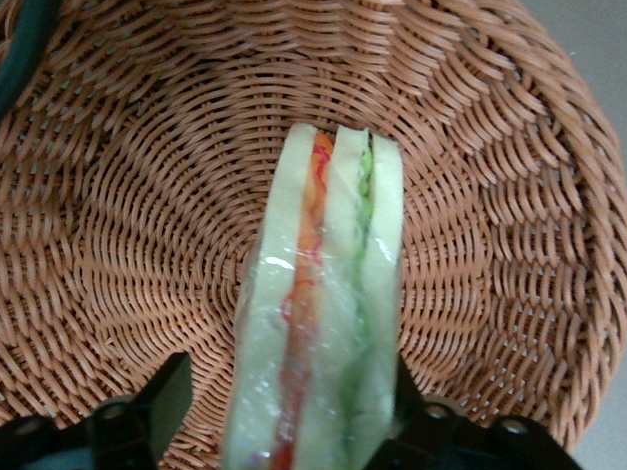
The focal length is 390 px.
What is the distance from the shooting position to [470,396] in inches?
7.70

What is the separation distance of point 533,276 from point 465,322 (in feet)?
0.138

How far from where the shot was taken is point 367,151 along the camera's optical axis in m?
0.156

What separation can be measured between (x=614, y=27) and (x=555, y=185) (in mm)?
93

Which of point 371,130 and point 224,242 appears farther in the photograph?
point 224,242

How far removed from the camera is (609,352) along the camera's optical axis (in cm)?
15.4

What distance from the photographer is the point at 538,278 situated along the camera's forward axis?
0.170 metres

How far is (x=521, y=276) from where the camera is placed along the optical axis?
17.7 cm

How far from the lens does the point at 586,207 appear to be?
0.145 metres

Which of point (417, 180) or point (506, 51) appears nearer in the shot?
point (506, 51)

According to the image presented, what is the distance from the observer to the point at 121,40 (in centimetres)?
15.7

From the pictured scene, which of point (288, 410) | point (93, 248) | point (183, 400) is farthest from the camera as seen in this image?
point (93, 248)

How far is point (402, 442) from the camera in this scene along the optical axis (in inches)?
3.55

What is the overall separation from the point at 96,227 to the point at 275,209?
111 millimetres

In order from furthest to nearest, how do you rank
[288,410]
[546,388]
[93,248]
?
[93,248] → [546,388] → [288,410]

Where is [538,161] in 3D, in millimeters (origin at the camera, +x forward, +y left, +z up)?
(152, -89, 29)

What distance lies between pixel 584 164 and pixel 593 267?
4.1 centimetres

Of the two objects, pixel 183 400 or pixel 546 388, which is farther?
pixel 546 388

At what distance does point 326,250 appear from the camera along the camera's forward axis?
13.6 cm

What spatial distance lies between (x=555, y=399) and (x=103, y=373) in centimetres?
22.5

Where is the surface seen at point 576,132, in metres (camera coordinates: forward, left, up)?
(0.135, -0.093, 0.036)

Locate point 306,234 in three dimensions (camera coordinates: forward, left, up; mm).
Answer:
(138, 2, 0)

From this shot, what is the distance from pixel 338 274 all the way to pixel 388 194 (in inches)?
1.54
